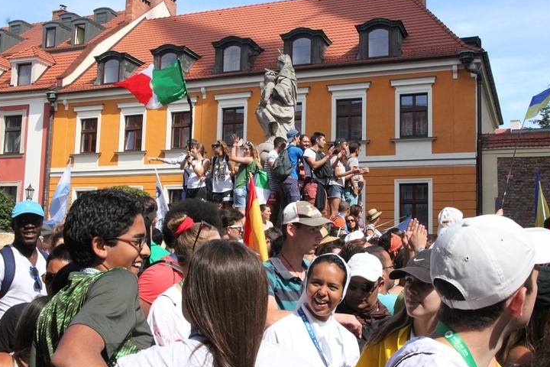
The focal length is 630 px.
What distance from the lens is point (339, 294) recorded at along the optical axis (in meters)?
3.40

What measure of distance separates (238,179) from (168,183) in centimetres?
1955

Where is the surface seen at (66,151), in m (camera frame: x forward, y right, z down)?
(31.33, -10.39, -1.62)

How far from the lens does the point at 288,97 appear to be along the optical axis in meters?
12.0

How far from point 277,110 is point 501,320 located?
1023cm

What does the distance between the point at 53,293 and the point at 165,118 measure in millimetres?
27283

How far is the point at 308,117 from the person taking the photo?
27110 mm

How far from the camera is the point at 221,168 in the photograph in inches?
406

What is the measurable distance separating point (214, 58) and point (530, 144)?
48.6 ft

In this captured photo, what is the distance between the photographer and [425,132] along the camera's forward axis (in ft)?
82.6

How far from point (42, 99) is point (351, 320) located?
103 ft

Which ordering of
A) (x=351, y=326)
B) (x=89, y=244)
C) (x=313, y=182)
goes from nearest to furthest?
(x=89, y=244)
(x=351, y=326)
(x=313, y=182)

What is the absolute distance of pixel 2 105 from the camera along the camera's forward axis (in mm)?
32850

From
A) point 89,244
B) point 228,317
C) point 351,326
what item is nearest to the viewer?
point 228,317

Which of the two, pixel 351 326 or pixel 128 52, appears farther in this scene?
pixel 128 52

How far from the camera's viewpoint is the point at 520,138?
2433cm

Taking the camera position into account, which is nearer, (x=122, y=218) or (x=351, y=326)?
(x=122, y=218)

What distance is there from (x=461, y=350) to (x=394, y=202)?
23913mm

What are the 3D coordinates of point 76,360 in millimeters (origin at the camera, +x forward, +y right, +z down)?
(2065, -654, 581)

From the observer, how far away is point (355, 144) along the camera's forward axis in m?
11.9

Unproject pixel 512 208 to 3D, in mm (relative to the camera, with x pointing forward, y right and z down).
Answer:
(24267, 9224, 962)

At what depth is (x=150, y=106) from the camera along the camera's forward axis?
15.1 m

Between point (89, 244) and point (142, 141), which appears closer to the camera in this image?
point (89, 244)
